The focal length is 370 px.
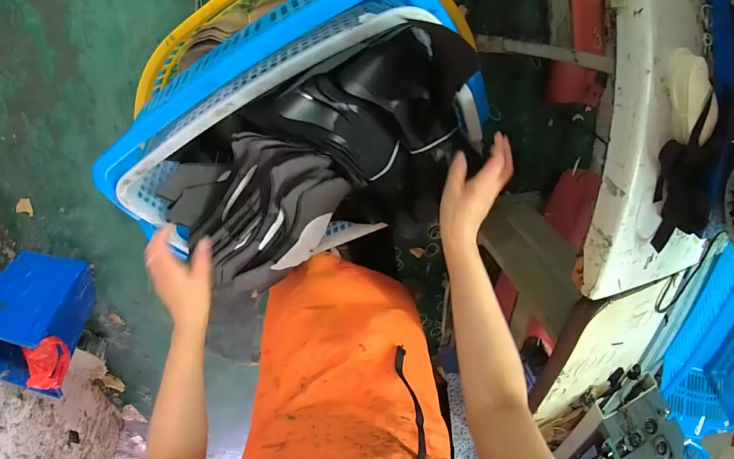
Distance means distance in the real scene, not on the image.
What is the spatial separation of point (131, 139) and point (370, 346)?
475 millimetres

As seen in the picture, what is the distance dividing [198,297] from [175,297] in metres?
0.03

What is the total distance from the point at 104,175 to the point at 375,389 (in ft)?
1.70

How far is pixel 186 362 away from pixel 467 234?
0.38 meters

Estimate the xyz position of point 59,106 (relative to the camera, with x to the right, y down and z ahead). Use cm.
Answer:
(-85.8, -37.7, 72.8)

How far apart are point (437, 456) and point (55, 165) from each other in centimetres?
124.9

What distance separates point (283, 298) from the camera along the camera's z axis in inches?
26.09

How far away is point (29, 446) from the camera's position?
2.518 ft

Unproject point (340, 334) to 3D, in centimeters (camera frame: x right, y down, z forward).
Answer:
(-3.9, 17.2, 58.1)

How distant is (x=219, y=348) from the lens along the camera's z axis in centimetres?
129.9

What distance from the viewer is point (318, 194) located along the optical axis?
1.693 ft

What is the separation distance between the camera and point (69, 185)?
854 mm

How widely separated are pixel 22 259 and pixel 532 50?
5.730 feet

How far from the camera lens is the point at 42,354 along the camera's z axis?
0.64 m

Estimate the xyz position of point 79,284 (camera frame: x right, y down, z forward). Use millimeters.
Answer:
(-933, 184, 920)

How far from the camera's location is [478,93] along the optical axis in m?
0.43

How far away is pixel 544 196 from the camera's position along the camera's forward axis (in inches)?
47.21

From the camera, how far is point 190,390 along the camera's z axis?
0.37 metres
